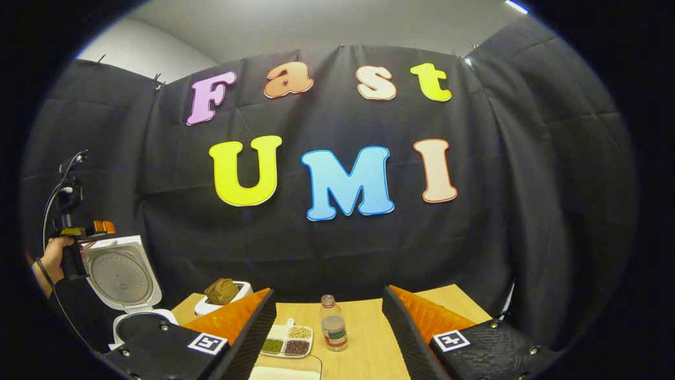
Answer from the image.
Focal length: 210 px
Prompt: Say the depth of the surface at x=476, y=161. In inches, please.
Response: around 32.9 inches

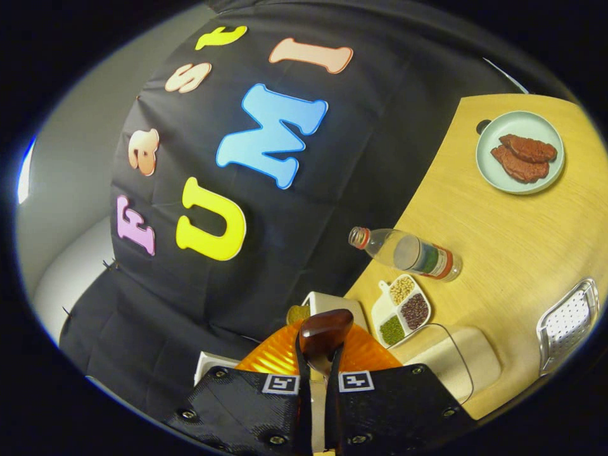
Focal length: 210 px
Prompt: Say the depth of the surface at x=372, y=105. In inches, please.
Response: around 19.8 inches

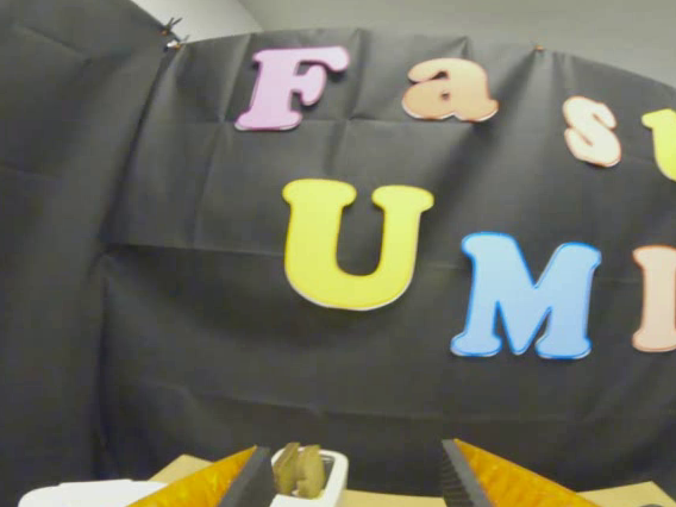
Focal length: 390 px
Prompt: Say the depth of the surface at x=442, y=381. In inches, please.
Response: around 27.1 inches

